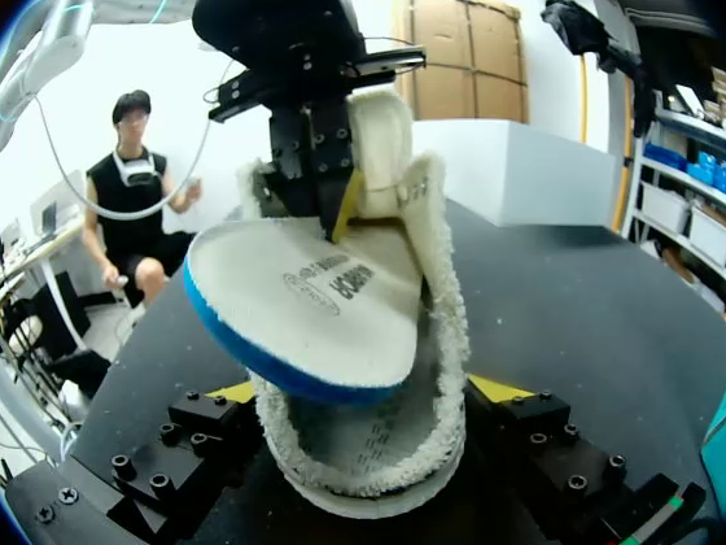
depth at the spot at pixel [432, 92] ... 1.159 metres
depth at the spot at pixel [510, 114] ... 1.235 metres
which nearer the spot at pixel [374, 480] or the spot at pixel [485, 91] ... The spot at pixel [374, 480]
